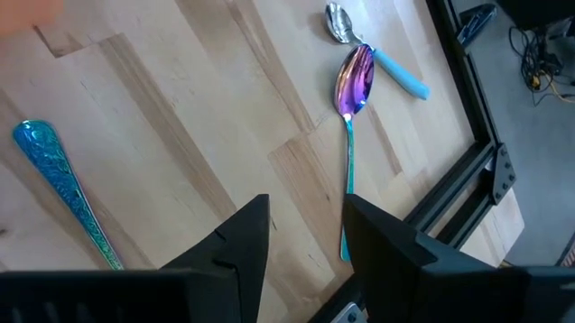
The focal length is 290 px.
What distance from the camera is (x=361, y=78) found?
275 millimetres

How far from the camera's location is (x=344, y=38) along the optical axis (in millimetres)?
281

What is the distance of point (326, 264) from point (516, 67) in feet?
8.853

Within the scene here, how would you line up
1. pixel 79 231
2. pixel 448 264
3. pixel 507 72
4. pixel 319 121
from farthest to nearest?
pixel 507 72
pixel 319 121
pixel 79 231
pixel 448 264

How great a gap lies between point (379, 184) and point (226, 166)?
6.67 inches

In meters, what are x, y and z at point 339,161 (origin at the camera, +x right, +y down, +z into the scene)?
(0.051, 0.000, 0.289)

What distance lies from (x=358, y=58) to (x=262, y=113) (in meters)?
0.102

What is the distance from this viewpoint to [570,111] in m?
2.666

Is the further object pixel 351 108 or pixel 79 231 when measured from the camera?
pixel 351 108

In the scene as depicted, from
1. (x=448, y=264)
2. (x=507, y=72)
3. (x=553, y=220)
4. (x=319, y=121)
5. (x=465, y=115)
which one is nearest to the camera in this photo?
(x=448, y=264)

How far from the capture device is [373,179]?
0.310 metres

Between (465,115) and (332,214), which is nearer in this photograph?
(332,214)

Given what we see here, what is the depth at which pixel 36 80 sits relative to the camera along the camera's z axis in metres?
0.176

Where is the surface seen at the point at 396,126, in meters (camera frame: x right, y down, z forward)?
(0.121, -0.039, 0.325)

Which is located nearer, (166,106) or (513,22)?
(166,106)

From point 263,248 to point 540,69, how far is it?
3167mm

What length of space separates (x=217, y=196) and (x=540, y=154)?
3069 millimetres

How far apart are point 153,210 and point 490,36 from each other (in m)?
2.545

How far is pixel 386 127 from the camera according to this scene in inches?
12.53

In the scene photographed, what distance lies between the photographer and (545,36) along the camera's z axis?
92.93 inches

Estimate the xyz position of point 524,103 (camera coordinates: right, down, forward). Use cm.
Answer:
(186.2, -45.6, 227.9)

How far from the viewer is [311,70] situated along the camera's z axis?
10.67 inches

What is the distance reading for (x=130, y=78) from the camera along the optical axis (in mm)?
200
